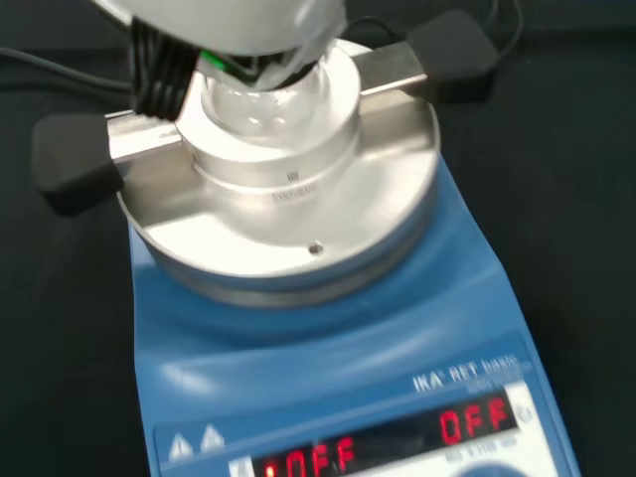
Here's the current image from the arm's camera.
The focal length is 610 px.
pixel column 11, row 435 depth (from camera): 29.0cm
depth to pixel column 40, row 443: 28.7cm
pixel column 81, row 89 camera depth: 42.4cm
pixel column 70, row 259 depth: 34.5cm
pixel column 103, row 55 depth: 44.4cm
